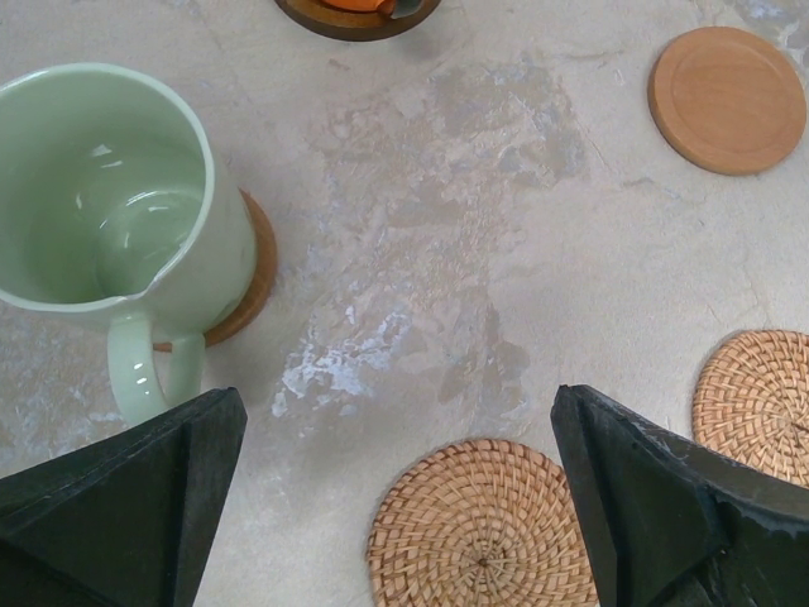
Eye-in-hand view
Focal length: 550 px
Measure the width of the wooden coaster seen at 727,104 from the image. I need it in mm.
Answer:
90
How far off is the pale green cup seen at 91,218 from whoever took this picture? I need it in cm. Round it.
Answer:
24
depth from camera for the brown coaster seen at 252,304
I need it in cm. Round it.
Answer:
26
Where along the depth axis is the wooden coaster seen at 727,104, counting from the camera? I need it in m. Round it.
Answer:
0.30
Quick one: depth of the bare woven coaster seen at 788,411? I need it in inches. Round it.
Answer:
11
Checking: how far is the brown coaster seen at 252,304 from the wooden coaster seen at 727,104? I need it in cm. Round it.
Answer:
28
